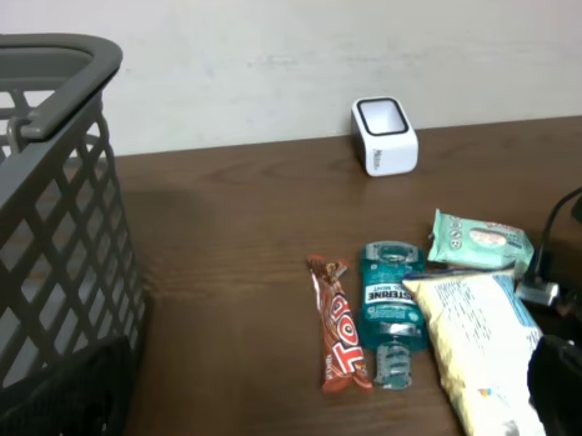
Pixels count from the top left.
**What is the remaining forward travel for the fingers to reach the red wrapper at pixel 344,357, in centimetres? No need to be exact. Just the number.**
21

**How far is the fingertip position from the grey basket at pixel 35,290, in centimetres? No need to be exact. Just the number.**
20

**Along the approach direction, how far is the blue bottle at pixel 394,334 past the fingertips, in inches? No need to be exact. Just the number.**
9

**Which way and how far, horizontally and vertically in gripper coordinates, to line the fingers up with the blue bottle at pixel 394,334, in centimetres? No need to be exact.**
6 to the right / 20 down

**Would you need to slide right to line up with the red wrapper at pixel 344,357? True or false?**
True.

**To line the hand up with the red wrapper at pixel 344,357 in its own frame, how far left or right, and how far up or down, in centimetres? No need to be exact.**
1 to the right / 21 down

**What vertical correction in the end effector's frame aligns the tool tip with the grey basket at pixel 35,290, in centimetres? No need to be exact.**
6 down

